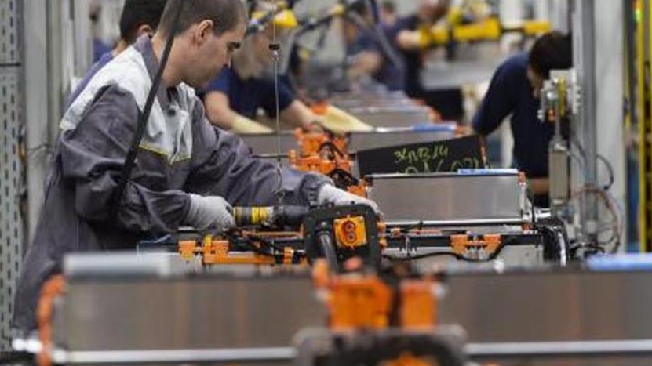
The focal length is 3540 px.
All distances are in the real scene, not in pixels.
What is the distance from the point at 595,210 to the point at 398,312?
10.2 metres

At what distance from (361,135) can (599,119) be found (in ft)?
3.44

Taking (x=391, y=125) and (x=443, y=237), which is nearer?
(x=443, y=237)

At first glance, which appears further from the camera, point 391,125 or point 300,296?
point 391,125

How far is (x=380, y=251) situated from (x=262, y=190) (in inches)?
64.5

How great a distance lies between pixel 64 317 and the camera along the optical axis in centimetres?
579

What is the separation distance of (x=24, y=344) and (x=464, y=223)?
13.4 feet

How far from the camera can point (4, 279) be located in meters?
13.7

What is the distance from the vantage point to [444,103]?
28.1m

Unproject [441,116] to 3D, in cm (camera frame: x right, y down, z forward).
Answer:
(89, -51, 2729)

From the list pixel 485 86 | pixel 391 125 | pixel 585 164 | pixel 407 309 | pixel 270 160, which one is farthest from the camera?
pixel 485 86

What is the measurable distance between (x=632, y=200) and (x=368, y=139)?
6672 mm

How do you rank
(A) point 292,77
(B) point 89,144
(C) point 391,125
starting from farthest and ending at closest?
(A) point 292,77 → (C) point 391,125 → (B) point 89,144

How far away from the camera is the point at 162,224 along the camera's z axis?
9.32 metres

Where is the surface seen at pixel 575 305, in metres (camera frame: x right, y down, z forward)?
(0.41, 0.20, 5.89)

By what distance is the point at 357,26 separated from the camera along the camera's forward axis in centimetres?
2410

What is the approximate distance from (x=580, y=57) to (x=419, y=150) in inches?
153

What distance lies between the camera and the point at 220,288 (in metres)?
5.81

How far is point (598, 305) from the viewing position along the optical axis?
19.3ft

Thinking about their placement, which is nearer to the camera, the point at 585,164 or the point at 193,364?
the point at 193,364

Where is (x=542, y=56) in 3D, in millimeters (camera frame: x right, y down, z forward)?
(1010, -593, 16538)

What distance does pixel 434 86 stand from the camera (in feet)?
90.4

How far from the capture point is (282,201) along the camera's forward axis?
406 inches
